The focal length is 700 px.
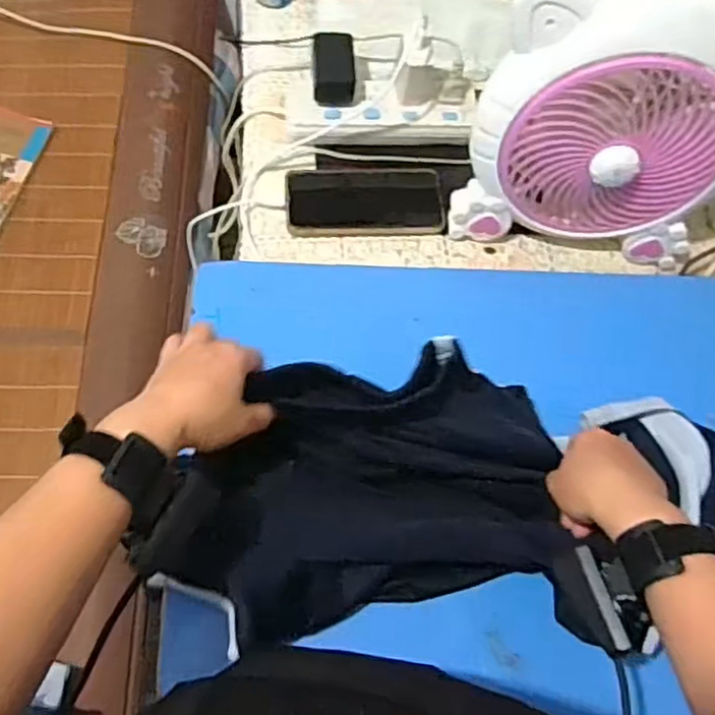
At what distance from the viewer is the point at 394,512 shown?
21.73 inches

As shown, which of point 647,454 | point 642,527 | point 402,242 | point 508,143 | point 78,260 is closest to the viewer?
point 642,527

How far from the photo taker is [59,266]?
100.5 cm

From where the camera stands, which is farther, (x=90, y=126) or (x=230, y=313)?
(x=90, y=126)

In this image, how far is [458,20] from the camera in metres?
0.808

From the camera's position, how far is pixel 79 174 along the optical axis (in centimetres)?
106.5

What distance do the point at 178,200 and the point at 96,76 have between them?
27.2 cm

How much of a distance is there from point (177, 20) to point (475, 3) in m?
0.626

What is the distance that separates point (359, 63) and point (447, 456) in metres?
0.480

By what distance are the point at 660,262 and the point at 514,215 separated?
0.521 ft

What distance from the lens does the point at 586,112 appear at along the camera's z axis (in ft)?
1.987

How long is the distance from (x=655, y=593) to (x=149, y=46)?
113.0cm

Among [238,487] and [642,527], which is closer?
[642,527]

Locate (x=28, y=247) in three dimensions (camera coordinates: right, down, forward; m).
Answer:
(-0.494, -0.165, 1.010)

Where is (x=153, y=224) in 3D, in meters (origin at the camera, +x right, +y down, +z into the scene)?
(-0.316, -0.205, 1.055)

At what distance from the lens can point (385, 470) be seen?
1.803 feet

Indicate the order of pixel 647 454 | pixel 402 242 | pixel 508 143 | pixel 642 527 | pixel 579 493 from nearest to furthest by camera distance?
1. pixel 642 527
2. pixel 579 493
3. pixel 647 454
4. pixel 508 143
5. pixel 402 242

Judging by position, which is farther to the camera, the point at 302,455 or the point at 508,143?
the point at 508,143

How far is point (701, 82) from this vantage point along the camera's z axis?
0.571 metres

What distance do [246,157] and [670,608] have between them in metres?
0.586

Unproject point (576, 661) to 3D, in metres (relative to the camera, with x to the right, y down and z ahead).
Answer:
(0.162, 0.228, 0.544)

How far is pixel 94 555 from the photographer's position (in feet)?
1.180

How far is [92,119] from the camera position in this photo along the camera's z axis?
1106mm
